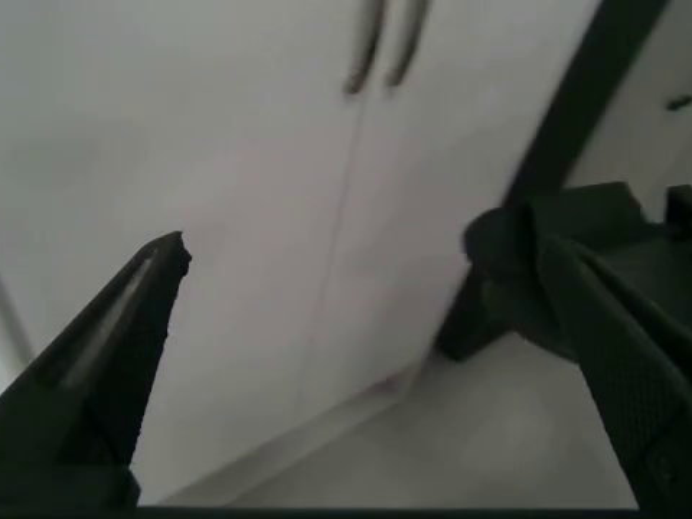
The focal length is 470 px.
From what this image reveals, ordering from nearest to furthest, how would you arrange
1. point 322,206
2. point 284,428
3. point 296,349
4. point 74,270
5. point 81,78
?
point 81,78 → point 74,270 → point 322,206 → point 296,349 → point 284,428

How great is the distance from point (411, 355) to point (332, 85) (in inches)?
21.23

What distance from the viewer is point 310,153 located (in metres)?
0.385

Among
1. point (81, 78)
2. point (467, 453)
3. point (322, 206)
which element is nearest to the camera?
point (81, 78)

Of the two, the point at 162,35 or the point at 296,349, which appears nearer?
the point at 162,35

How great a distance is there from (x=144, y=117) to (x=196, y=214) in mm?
82

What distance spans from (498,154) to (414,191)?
6.17 inches

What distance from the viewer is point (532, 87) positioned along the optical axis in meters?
0.564

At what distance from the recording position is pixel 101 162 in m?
0.271

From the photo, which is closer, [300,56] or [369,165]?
[300,56]

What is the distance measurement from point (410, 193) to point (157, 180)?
287mm

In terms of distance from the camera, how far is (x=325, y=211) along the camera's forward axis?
0.435 metres

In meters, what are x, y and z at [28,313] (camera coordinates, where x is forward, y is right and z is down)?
(0.287, -0.204, 0.035)

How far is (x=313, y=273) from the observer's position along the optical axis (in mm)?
474

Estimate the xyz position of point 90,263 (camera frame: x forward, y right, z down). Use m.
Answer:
(0.300, -0.170, 0.002)

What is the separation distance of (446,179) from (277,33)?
296 millimetres

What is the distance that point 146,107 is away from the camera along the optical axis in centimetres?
27.4

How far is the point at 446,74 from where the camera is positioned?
18.01 inches

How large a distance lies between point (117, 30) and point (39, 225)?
0.392ft

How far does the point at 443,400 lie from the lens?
0.965m

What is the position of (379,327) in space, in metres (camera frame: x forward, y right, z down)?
(0.643, 0.044, 0.094)

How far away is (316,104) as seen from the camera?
1.193ft
